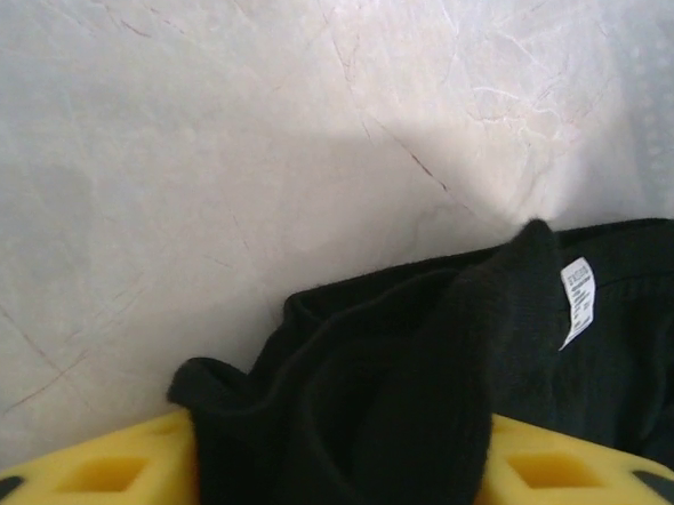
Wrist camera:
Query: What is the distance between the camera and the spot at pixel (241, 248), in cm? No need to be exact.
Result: 9 cm
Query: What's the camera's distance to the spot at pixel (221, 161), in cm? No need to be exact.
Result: 9 cm
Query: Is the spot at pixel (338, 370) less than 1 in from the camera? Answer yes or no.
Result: no
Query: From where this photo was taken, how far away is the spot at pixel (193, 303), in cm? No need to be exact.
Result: 9 cm
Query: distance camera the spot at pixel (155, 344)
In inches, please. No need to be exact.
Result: 3 in
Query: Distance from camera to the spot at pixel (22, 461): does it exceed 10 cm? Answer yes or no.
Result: no
